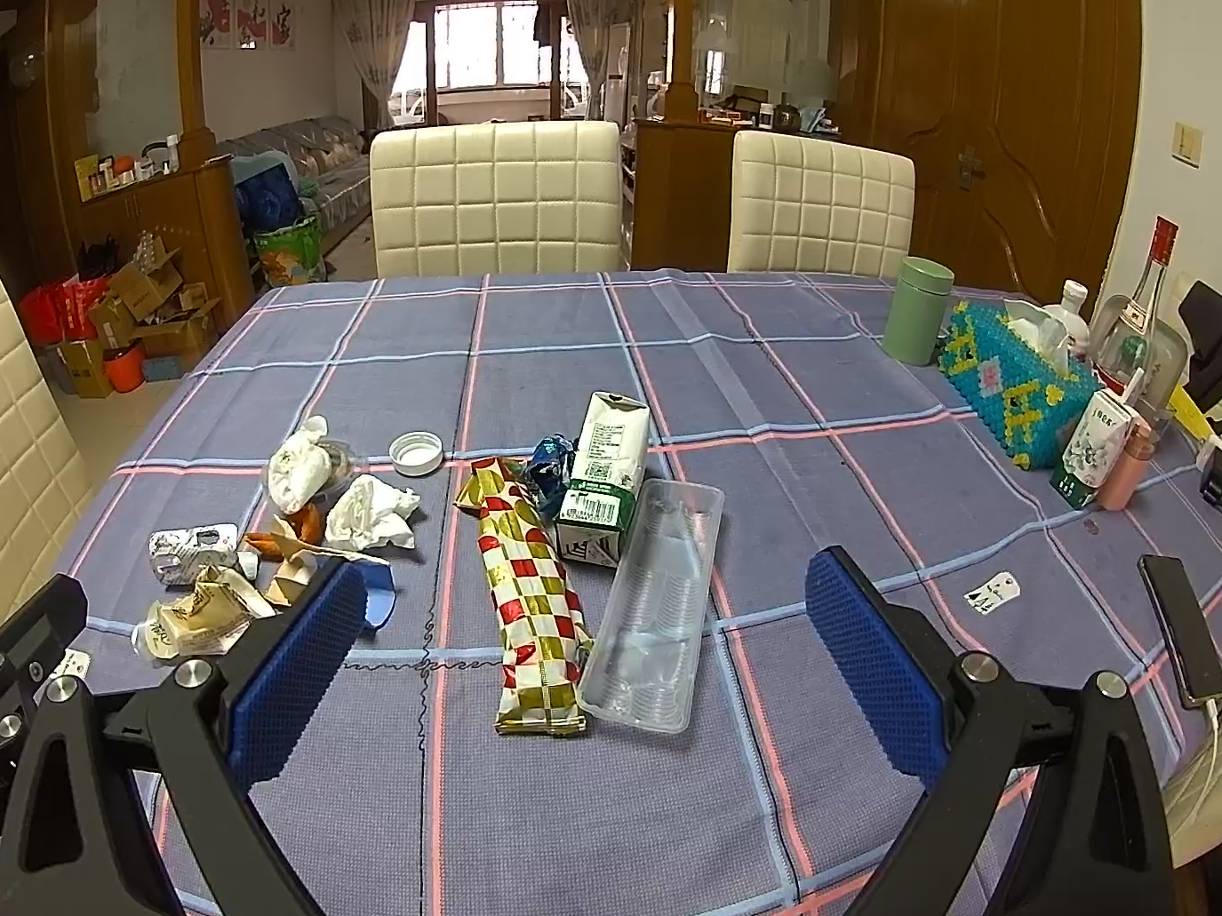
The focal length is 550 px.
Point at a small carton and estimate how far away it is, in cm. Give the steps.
Location: (607, 476)
Opposite edges: (572, 471), (639, 489)
Size in pixels = √((639 - 572)² + (489 - 471)²) = 69 px
True size ≈ 4.0 cm
Distance from the camera = focal length × true size / size in pixels = 550 × 4.0 / 69 = 31.9 cm
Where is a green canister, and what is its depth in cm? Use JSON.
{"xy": [922, 283], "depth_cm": 49.3}
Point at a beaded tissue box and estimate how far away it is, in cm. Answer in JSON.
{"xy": [1031, 408], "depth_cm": 36.8}
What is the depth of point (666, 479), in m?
0.379
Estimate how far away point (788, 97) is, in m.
2.206
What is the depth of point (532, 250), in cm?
82.6
